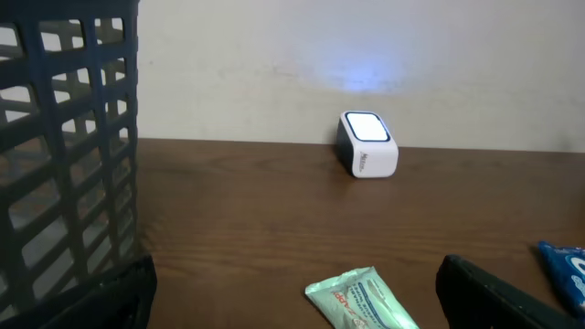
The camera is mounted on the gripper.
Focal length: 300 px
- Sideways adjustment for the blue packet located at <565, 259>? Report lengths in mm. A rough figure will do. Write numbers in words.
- Right: three hundred twenty-five millimetres
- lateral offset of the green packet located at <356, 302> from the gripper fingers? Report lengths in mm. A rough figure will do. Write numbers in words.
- Right: fifty-eight millimetres
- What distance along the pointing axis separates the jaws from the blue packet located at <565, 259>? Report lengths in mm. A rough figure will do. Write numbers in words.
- One hundred ninety-seven millimetres
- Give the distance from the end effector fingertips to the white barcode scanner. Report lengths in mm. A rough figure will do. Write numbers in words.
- Four hundred forty-four millimetres
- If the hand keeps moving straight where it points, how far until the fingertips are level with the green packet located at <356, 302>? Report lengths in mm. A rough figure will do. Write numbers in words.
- One hundred sixteen millimetres
